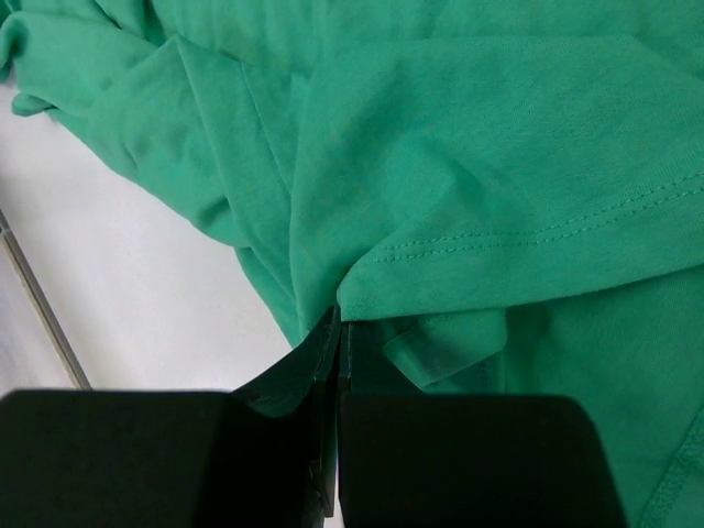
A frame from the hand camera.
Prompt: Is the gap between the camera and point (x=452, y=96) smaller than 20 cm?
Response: Yes.

